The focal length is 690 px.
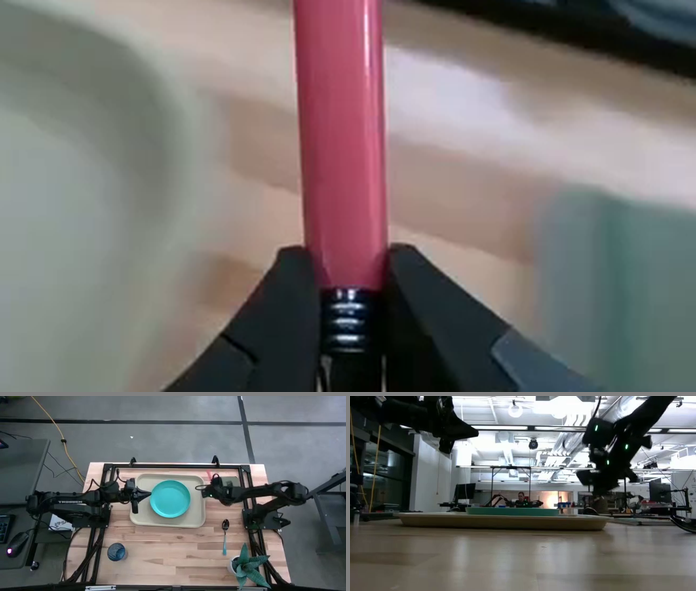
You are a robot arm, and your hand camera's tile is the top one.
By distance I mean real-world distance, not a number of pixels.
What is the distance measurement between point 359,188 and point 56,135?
15.3 centimetres

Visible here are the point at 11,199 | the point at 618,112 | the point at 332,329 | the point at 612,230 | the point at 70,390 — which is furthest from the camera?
the point at 618,112

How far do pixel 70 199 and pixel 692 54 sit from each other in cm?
23.9

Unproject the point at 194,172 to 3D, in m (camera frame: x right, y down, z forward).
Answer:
(-0.050, -0.008, 0.219)

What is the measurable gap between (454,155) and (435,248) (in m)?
0.038

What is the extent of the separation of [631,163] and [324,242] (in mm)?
183

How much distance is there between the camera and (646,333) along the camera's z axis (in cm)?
21.1

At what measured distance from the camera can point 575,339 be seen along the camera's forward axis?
206 millimetres

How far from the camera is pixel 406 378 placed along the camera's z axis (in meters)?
0.074

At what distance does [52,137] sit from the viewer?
0.214 meters

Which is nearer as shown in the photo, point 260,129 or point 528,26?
point 260,129

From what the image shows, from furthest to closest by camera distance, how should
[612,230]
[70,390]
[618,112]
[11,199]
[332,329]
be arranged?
[618,112], [612,230], [11,199], [70,390], [332,329]

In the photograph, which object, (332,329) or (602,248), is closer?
(332,329)

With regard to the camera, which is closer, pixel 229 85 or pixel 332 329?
pixel 332 329

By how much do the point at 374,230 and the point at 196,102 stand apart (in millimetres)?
150

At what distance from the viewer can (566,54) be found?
0.272 meters

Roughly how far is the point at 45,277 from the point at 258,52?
4.35 inches

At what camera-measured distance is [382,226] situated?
0.327 ft

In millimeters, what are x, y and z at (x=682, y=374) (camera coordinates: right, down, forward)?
(94, 50, 207)

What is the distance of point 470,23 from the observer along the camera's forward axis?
0.272 meters

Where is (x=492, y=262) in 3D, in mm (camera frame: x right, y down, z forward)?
(43, 20, 217)

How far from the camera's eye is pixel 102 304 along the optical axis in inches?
7.54

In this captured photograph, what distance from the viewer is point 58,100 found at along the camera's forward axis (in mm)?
222
